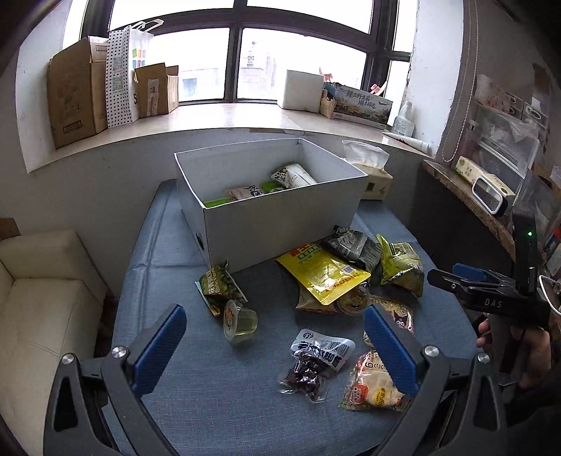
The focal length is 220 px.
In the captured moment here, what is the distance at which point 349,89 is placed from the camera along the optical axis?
2.185 feet

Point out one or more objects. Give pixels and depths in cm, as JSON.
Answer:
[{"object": "white box", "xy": [280, 218], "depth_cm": 28.7}, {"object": "dark jerky packet", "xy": [313, 365], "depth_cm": 20.7}]

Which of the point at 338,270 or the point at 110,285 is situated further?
the point at 110,285

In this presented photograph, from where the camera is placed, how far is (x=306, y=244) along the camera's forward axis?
36.9cm

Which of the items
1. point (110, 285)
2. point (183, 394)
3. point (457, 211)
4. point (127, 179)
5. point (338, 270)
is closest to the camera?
point (183, 394)

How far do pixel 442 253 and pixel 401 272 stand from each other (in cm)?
121.8

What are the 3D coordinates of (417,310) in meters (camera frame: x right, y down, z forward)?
(0.229, 0.110, 0.284)

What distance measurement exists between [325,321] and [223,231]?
0.572ft

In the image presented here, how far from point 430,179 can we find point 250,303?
0.830m

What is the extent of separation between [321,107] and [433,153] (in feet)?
1.610

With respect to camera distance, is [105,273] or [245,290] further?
[105,273]

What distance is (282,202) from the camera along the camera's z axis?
270 millimetres

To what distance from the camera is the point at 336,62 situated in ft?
2.577

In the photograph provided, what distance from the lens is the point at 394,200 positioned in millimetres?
715

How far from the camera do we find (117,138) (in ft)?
1.320

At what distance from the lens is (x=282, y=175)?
44.9cm

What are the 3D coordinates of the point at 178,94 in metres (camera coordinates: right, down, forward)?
(-0.463, -0.699, 0.762)

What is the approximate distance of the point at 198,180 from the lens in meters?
0.388
